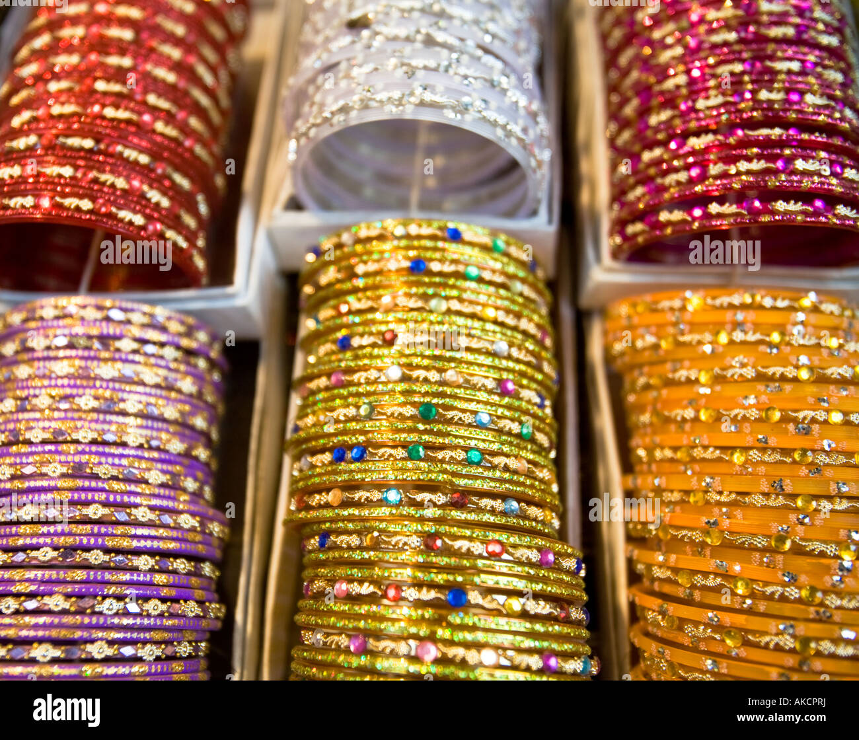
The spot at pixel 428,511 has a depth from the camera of 25.0 cm.
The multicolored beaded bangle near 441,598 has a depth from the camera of 24.5 cm.
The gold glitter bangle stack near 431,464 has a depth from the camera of 25.4 cm.
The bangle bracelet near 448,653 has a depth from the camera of 23.7 cm.
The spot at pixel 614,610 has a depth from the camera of 28.8 cm.
